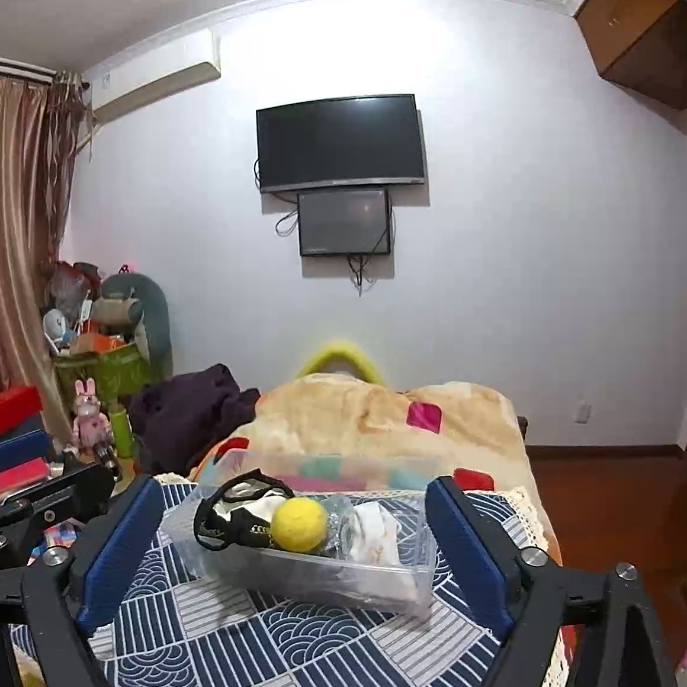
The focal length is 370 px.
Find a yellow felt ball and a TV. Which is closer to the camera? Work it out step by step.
Yellow felt ball: pixel (297, 526), depth ≈ 28.2 cm
TV: pixel (343, 141), depth ≈ 130.4 cm
Depths: 28.2 < 130.4
Closer: yellow felt ball
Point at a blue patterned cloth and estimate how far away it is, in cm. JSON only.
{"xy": [218, 673], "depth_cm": 23.3}
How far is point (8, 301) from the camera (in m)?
1.422
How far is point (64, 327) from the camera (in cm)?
173.2
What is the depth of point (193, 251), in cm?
174.0
